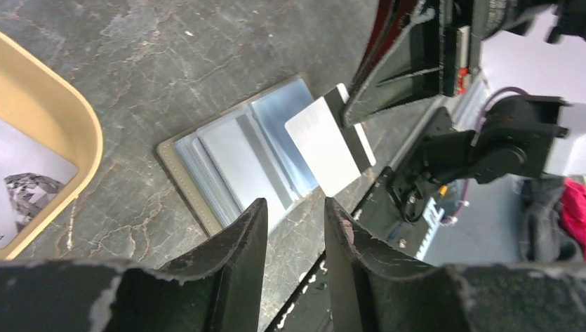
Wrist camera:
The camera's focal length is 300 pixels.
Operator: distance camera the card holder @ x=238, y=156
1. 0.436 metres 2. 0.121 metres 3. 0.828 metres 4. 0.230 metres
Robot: 4
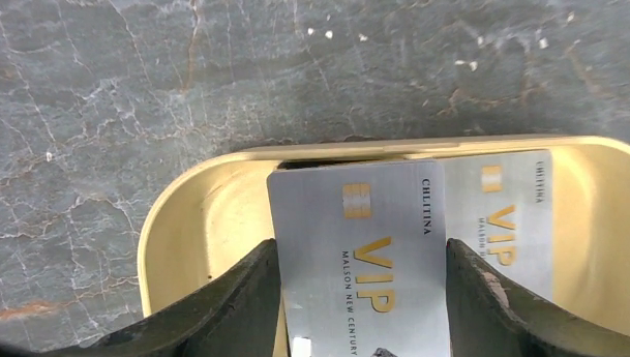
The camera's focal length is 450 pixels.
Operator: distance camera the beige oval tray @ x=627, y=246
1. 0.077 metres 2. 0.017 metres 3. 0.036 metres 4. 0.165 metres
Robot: 4
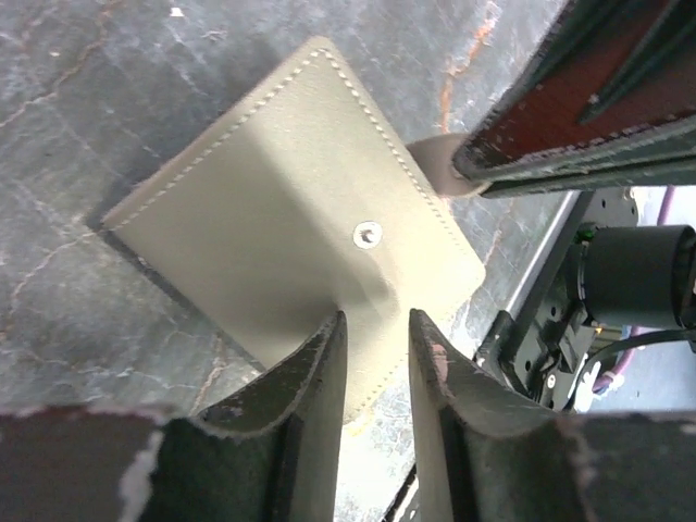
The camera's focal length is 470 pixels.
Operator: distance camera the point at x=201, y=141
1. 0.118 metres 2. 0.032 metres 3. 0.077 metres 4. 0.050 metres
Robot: 1
